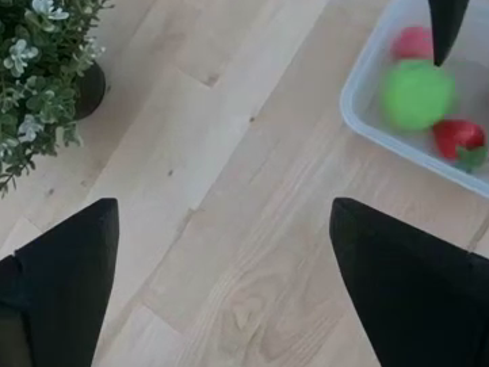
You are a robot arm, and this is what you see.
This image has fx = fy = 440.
- Is a small leftward camera yaw a good way to centre the green ball?
- No
- Does the green ball appear somewhere other than left of the photo's centre?
- Yes
